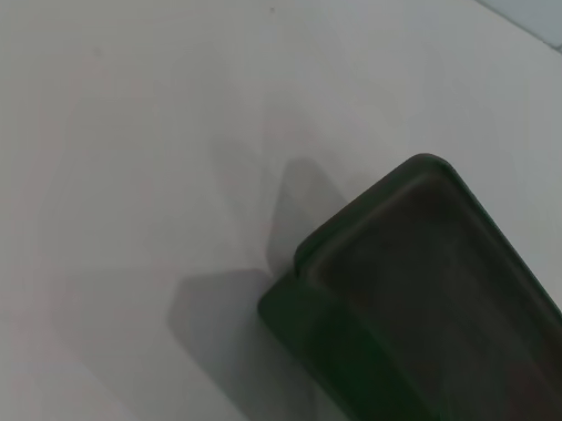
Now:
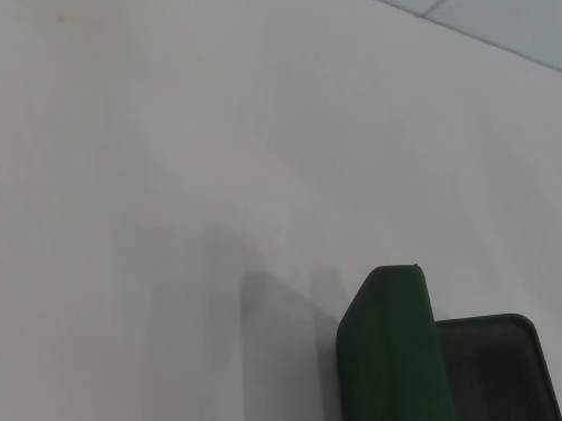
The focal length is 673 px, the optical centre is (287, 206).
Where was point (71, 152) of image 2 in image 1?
[273, 124]
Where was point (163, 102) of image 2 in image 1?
[343, 93]
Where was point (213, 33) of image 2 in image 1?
[385, 38]
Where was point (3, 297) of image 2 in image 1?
[220, 235]
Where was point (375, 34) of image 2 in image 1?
[516, 60]
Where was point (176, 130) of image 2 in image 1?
[351, 119]
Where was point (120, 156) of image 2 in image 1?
[308, 134]
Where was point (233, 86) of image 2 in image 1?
[397, 89]
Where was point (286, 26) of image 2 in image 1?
[444, 40]
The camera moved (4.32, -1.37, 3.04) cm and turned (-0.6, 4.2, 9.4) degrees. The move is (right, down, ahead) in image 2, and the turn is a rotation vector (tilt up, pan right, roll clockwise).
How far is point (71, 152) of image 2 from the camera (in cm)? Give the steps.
Same point in image 1: (273, 124)
Lens distortion: small
Corrected for the turn = (273, 124) rotated by (0.6, -4.2, -9.4) degrees = (210, 124)
Disparity in x = 210 - 71 = 139 px
Pixels from centre = 210 - 287 = -77 px
Depth = (focal length * move right - pixels from centre * move ahead) / disparity = (673 * 4.32 - (-77) * 3.04) / 139 = (2907.36 - (-234.08)) / 139 = 3141.44 / 139 = 22.6 cm
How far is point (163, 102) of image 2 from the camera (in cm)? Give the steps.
Same point in image 1: (343, 93)
Lens distortion: small
Corrected for the turn = (343, 93) rotated by (0.6, -4.2, -9.4) degrees = (274, 82)
Disparity in x = 274 - 163 = 111 px
Pixels from centre = 274 - 287 = -13 px
Depth = (focal length * move right - pixels from centre * move ahead) / disparity = (673 * 4.32 - (-13) * 3.04) / 111 = (2907.36 - (-39.52)) / 111 = 2946.88 / 111 = 26.5 cm
